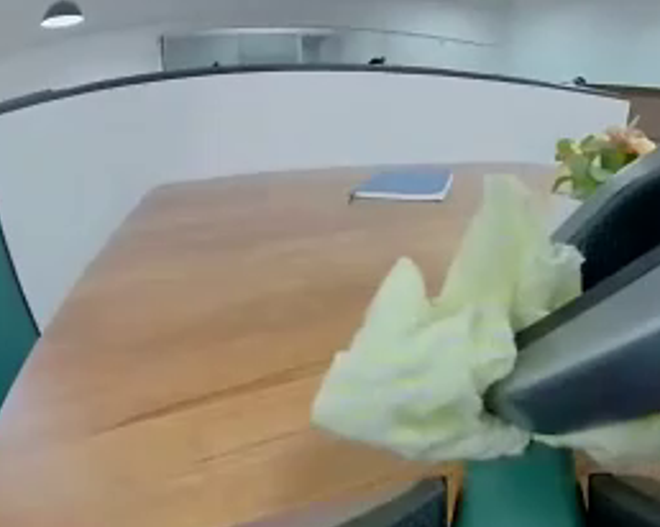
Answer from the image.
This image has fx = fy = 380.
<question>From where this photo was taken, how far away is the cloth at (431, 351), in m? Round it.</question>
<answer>0.10 m</answer>
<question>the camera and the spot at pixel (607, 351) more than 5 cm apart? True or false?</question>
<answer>True</answer>
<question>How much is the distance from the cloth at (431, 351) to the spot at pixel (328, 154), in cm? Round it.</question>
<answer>86 cm</answer>
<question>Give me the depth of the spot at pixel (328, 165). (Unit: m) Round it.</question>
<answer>0.93 m</answer>
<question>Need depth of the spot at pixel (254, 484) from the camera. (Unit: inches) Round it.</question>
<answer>6 in</answer>
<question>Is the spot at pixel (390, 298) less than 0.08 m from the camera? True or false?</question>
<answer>False</answer>
